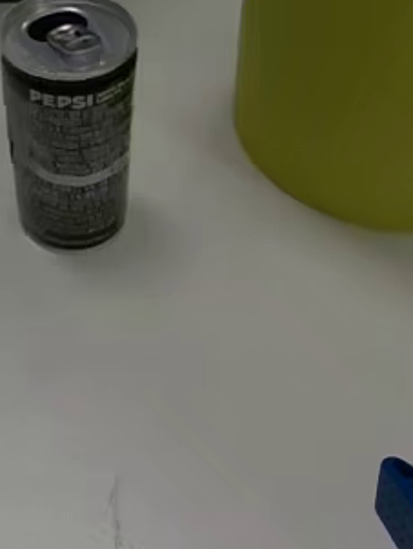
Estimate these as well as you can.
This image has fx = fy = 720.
- farther from lens, the spot at (393, 93) or the spot at (266, 111): The spot at (266, 111).
- farther from lens, the spot at (210, 15) or the spot at (393, 368): The spot at (210, 15).
- distance camera to the spot at (266, 255): 34.5 cm.
